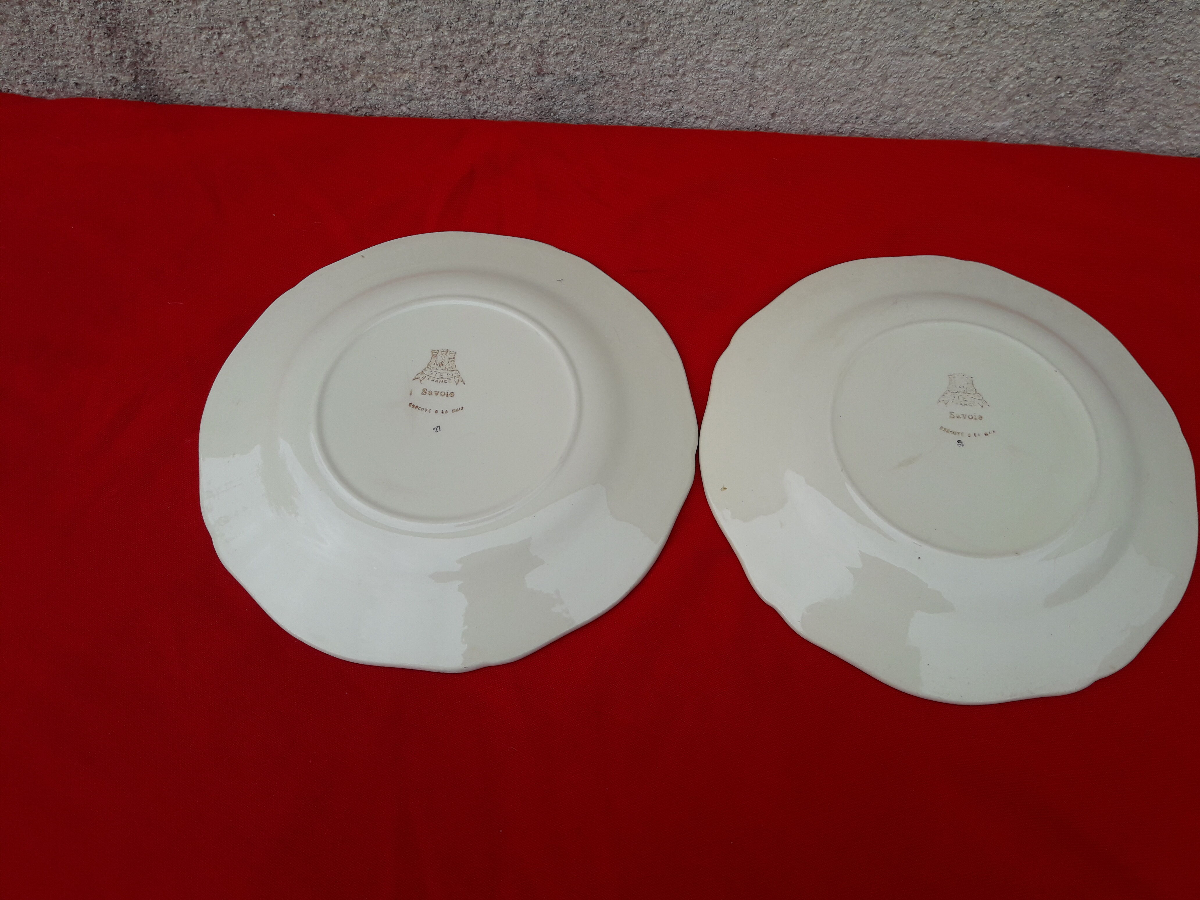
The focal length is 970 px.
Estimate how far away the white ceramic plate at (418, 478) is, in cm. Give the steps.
Endpoints: (199, 450), (695, 450)
True span ≈ 24.6 cm
Apparent span = 695 - 199 = 496 px
Distance from the camera = focal length * true span / apparent span = 970 * 24.6 / 496 = 48.1 cm
